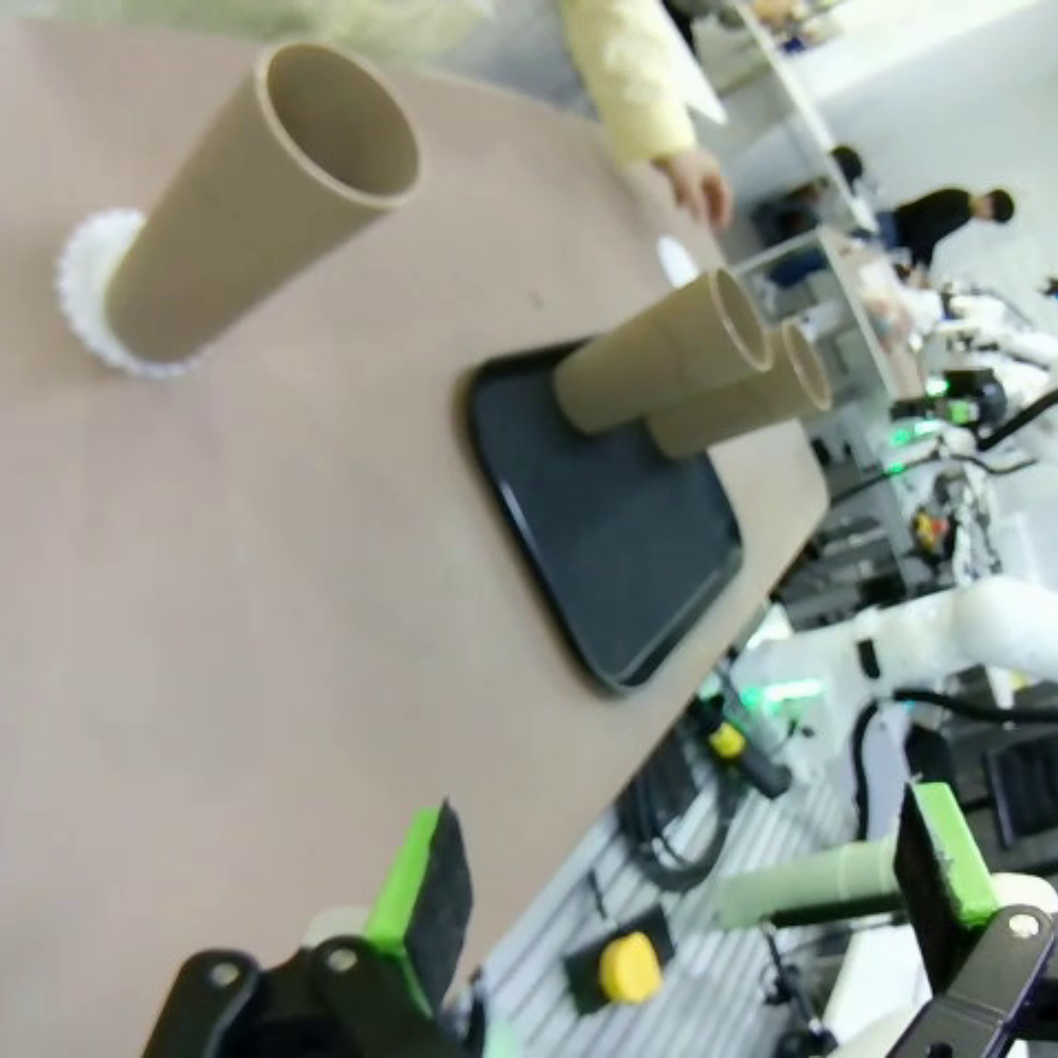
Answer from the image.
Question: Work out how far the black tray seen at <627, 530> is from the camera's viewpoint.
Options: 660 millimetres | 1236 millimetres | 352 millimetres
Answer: 660 millimetres

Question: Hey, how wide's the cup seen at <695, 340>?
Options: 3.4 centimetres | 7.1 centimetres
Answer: 7.1 centimetres

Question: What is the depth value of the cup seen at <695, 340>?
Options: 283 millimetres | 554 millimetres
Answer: 554 millimetres

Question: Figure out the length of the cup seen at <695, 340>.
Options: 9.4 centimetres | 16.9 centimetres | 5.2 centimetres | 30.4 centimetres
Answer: 16.9 centimetres

